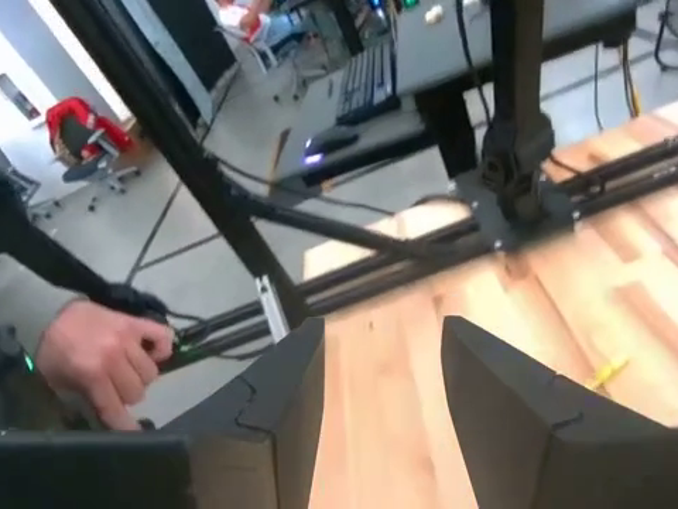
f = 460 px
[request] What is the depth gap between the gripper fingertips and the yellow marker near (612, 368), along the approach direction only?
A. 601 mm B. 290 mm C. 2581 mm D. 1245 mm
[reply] B
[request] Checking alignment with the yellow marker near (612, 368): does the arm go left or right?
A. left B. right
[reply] B
